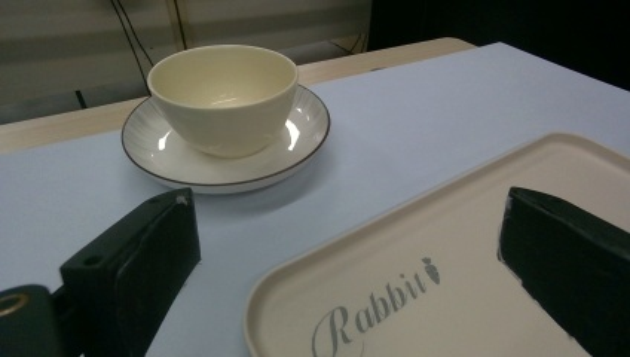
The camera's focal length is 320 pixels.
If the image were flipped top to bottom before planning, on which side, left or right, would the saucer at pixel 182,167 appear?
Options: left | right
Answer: left
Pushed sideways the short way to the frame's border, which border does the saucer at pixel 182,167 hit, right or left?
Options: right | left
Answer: left
